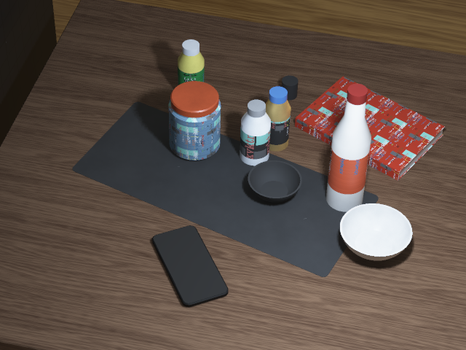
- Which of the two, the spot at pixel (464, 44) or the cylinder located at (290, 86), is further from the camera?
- The spot at pixel (464, 44).
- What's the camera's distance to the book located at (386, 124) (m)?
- 2.04 metres.
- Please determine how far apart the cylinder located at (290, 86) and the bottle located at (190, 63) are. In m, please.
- 0.18 metres.
